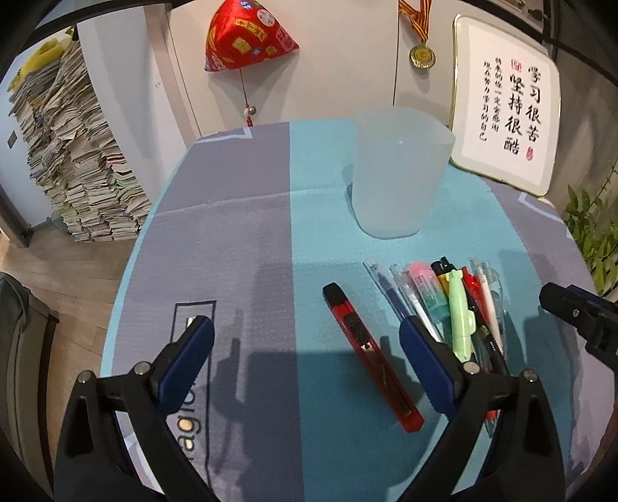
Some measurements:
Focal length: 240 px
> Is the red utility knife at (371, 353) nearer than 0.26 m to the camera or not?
yes
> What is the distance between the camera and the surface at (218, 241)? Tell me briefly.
Roughly 0.207 m.
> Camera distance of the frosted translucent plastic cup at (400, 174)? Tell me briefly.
Depth: 0.143 m.
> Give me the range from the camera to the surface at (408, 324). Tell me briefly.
I'd estimate 0.103 m.
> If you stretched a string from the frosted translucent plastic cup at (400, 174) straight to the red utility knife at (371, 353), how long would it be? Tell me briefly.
That's roughly 0.119 m.
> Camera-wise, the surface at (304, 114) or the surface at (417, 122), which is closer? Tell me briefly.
That's the surface at (417, 122).
